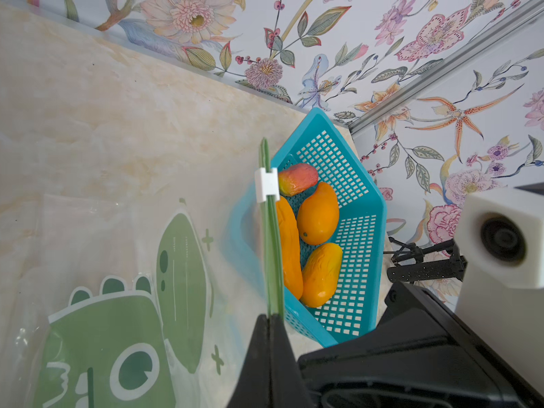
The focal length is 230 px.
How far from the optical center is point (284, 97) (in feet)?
1.999

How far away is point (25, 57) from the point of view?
0.251 m

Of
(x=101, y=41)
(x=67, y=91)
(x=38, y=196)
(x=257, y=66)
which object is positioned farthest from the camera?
(x=257, y=66)

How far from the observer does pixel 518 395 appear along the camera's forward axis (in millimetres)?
97

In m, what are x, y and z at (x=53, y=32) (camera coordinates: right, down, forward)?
(-0.271, -0.200, 0.277)

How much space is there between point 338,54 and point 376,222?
14.35 inches

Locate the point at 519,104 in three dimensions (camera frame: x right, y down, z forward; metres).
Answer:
(0.615, -0.233, 0.566)

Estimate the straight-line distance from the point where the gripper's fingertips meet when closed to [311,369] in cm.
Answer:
2.8

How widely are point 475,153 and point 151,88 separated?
79.6cm

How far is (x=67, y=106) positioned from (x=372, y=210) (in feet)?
1.773

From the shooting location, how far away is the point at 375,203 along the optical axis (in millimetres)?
514

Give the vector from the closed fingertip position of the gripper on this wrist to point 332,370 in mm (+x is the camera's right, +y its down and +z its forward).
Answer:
(27, 20, 6)

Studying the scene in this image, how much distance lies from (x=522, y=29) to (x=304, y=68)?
551 millimetres

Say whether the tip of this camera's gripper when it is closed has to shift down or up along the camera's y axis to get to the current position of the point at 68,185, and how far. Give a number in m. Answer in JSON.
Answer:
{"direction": "up", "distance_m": 0.067}

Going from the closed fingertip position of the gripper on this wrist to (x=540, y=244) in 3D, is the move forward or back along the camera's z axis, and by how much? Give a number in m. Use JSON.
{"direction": "back", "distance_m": 0.018}

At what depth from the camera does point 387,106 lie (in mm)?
767

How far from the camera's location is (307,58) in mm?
503

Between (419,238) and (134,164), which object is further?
(419,238)

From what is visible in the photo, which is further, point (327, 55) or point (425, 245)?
point (425, 245)

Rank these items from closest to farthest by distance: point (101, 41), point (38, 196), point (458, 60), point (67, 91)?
point (38, 196)
point (67, 91)
point (101, 41)
point (458, 60)

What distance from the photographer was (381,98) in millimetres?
750

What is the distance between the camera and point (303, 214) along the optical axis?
42.4 cm

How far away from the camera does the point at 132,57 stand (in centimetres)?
33.8

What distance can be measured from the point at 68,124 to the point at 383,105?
82.9 centimetres

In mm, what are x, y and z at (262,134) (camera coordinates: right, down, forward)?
(-20, -138, 482)

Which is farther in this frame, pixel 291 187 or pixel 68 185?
pixel 291 187

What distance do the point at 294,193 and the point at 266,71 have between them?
0.274 m
